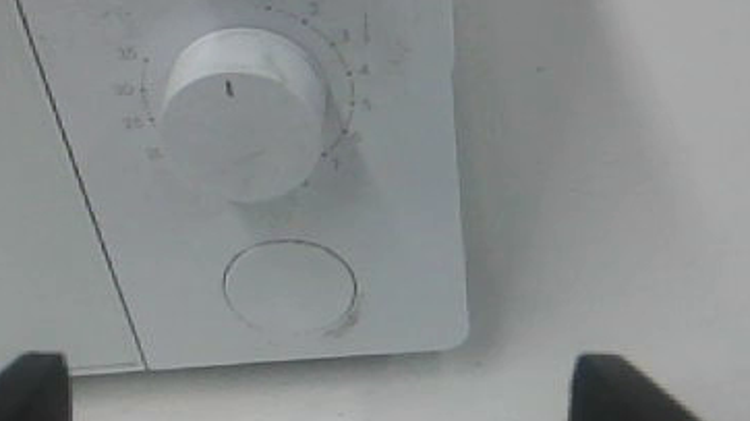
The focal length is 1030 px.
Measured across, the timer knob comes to 3.5 cm.
